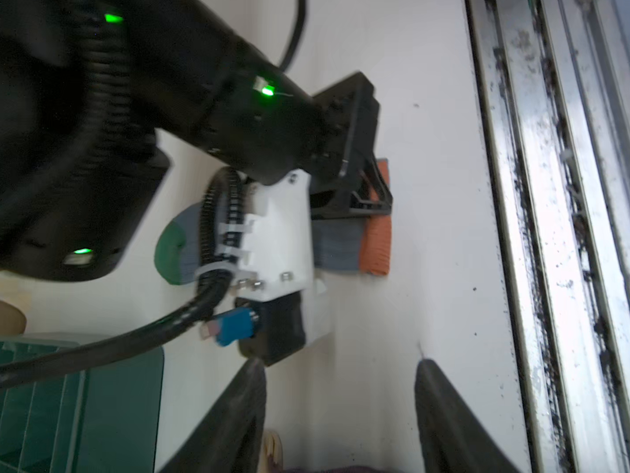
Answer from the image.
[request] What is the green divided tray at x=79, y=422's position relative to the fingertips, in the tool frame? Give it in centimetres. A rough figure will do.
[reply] left 22, down 18 and forward 9
